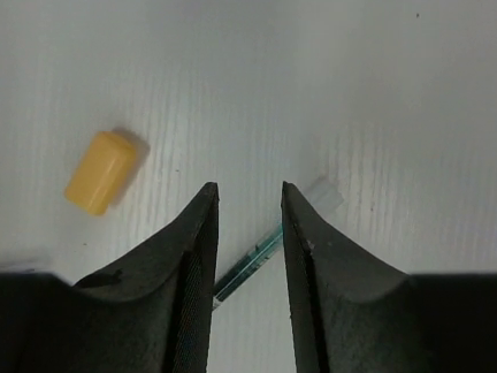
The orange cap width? Approximately 2.4 cm
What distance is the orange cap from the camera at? Approximately 22.2 cm
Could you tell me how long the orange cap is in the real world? Approximately 4.0 cm
